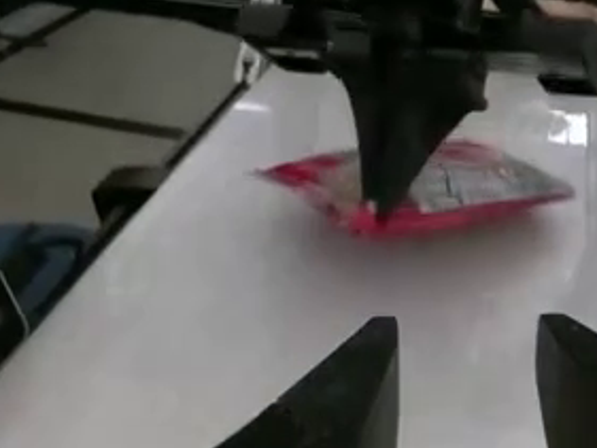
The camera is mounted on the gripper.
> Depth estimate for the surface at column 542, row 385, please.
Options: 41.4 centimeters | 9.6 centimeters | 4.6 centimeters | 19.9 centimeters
9.6 centimeters
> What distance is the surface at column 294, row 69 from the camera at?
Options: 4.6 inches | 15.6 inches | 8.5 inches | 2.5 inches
15.6 inches
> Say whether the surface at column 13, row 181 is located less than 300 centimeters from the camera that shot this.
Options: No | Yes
Yes
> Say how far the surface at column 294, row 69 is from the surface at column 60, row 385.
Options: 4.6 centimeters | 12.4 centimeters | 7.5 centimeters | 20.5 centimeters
20.5 centimeters
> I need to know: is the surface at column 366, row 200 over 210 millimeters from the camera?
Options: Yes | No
Yes
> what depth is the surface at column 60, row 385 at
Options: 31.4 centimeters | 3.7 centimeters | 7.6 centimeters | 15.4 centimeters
31.4 centimeters
